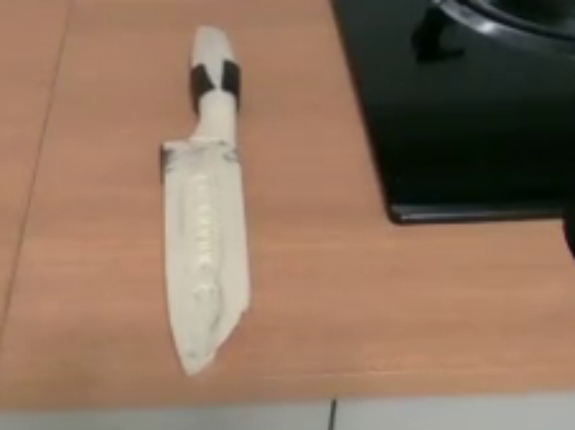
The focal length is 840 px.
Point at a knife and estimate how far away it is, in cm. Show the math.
Location: (207, 225)
Edges: (163, 202), (241, 198)
Apparent size = √((241 - 163)² + (202 - 198)²) = 78 px
Real size ≈ 4.0 cm
Distance from the camera = focal length · real size / apparent size = 840 · 4.0 / 78 = 43.1 cm
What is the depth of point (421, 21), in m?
0.55
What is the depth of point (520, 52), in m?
0.53
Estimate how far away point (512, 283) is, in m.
0.40
